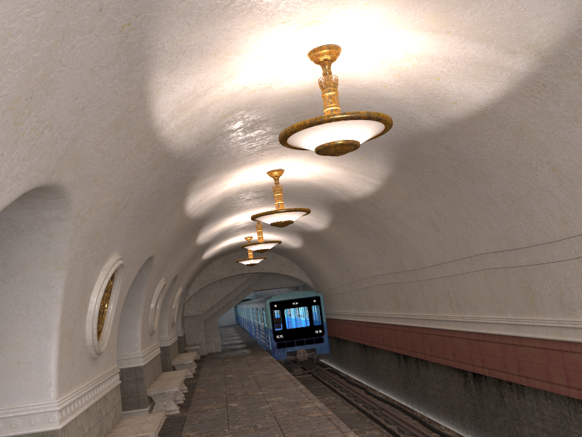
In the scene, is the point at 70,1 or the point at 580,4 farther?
the point at 580,4

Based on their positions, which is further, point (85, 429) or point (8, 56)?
point (85, 429)

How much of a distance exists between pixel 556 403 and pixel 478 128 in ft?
12.6

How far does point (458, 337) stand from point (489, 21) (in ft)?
23.0

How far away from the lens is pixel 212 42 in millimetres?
4466

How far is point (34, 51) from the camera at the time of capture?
288 centimetres

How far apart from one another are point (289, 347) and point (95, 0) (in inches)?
795

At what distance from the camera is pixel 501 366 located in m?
9.08

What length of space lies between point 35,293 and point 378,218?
760 centimetres

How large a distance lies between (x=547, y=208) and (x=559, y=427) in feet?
10.0

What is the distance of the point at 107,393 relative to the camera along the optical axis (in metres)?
7.70

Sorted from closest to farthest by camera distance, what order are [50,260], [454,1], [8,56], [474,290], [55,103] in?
[8,56] → [55,103] → [454,1] → [50,260] → [474,290]

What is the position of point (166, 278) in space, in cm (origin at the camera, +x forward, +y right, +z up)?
(1387, -285, -137)

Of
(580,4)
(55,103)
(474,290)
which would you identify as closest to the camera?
(55,103)

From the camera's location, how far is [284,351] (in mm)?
22280

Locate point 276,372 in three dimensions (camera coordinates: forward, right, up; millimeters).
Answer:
(15863, -378, -4044)

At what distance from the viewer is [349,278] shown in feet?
58.4

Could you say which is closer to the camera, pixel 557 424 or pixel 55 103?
pixel 55 103

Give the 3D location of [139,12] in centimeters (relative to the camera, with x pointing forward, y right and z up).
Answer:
(343, -85, 116)

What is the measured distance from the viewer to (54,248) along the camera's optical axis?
201 inches

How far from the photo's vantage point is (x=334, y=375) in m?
21.6

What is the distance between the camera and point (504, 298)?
8.68m

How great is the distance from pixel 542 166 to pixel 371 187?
13.8ft
